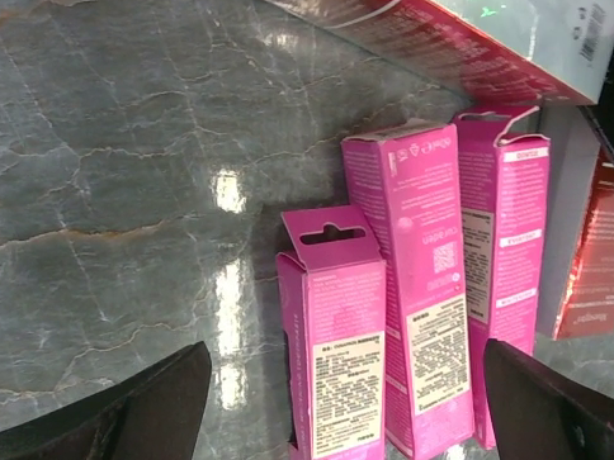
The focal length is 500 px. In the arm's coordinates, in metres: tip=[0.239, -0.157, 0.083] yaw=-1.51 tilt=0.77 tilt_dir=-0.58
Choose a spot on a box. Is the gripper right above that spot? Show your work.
Box: pixel (401, 169)
Going straight down, the gripper lands at: (257, 292)
Gap right in the picture ≈ 0.048 m
Gap up in the picture ≈ 0.051 m
Picture right, in the arm's axes = (cos(yaw), sin(yaw)) = (cos(-1.51), sin(-1.51)) = (0.061, -0.998)
Picture up, in the arm's axes = (-sin(yaw), cos(yaw)) = (0.998, 0.061)
Move = gap right * picture right + gap up * picture up = 0.048 * (0.061, -0.998) + 0.051 * (0.998, 0.061) = (0.054, -0.045) m
Target = tip + move = (0.239, -0.157) + (0.054, -0.045) = (0.293, -0.202) m
Distance to move = sqrt(0.054^2 + (-0.045)^2) = 0.070 m
Lined up (within 0.02 m)? 0.070 >= 0.02, so no
